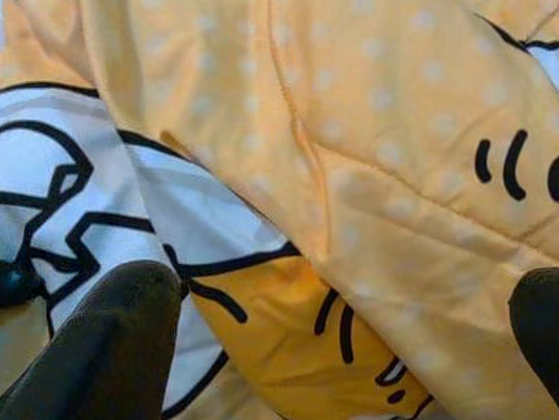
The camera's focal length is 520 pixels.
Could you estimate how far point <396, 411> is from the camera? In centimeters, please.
The camera is 27.8 centimeters from point <396, 411>.
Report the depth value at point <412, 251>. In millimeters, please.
The camera is 234 millimeters from point <412, 251>.
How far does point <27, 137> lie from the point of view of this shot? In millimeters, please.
Approximately 266 millimeters.
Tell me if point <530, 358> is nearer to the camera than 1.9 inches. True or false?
False.
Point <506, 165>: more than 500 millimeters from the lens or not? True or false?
False.
